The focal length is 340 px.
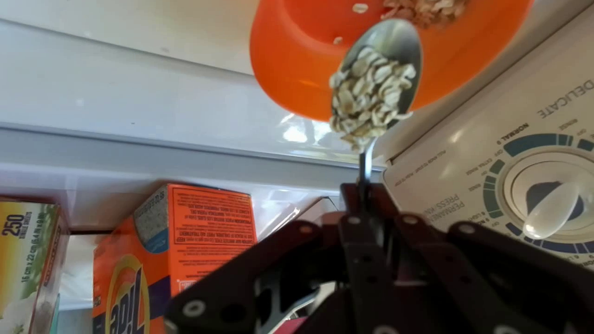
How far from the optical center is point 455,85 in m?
0.184

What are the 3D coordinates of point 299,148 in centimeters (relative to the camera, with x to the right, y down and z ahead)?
(-0.1, -1.8, 31.1)

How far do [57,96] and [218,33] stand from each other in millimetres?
114

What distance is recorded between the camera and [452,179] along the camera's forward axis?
0.276 m

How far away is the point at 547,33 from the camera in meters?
0.216

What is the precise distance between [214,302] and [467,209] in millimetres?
245

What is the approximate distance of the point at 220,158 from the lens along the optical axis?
36.3 centimetres

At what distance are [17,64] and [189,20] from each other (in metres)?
0.100

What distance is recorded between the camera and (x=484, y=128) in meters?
0.249

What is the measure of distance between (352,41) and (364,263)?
0.152m

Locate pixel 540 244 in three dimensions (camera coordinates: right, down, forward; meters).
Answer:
(0.173, 0.055, 0.245)

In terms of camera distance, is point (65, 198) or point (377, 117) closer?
point (377, 117)

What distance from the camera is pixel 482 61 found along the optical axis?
173 mm

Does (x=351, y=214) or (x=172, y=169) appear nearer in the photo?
(x=351, y=214)

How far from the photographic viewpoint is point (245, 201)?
0.376m

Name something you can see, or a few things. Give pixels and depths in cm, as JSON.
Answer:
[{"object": "spoon", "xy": [403, 44], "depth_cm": 13.5}, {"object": "detergent box", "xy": [209, 227], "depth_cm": 32.9}]

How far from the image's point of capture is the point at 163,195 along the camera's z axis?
32.0cm

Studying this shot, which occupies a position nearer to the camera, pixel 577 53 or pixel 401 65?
pixel 401 65
